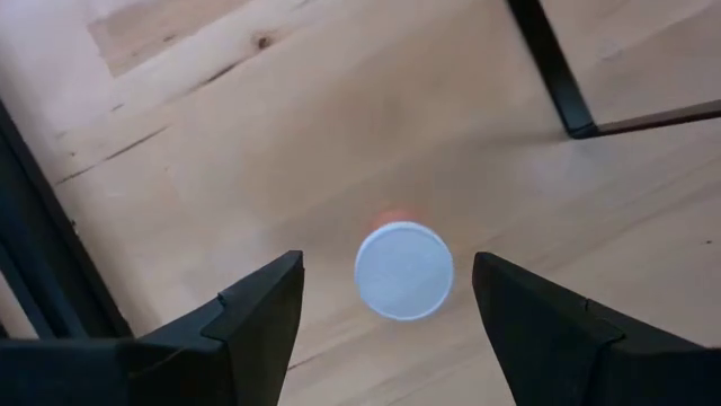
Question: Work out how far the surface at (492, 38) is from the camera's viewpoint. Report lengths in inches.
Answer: 5.8 inches.

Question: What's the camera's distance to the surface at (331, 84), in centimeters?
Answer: 15.3 centimeters.

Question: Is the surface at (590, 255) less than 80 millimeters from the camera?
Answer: No.

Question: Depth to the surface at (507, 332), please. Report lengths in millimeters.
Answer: 87 millimeters.

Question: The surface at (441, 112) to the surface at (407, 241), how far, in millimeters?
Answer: 77 millimeters.

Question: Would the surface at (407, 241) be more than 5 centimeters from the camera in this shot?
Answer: Yes.

